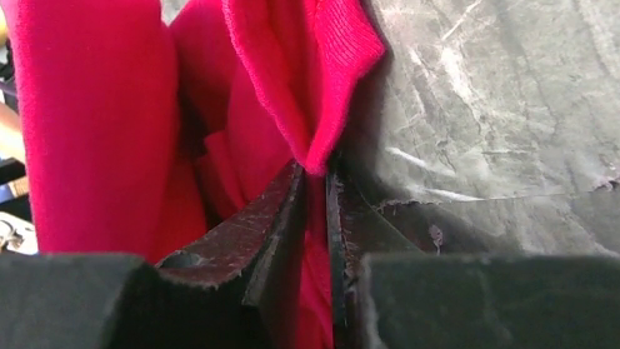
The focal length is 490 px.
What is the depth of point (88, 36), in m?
0.13
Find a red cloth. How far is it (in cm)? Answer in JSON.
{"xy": [156, 123], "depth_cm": 15.3}
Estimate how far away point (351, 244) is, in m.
0.08
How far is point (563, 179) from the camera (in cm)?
7.7
